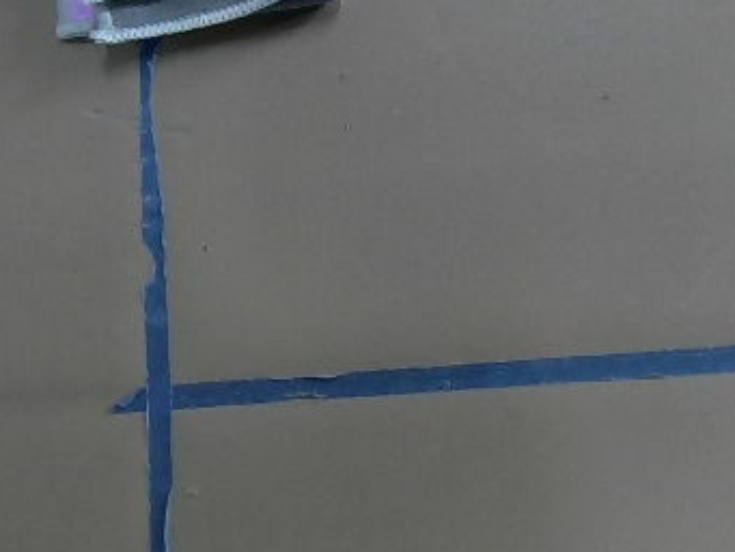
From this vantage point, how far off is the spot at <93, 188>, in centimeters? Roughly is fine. 41 cm
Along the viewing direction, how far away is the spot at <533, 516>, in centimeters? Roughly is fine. 37 cm
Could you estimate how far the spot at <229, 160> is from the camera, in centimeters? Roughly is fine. 40 cm
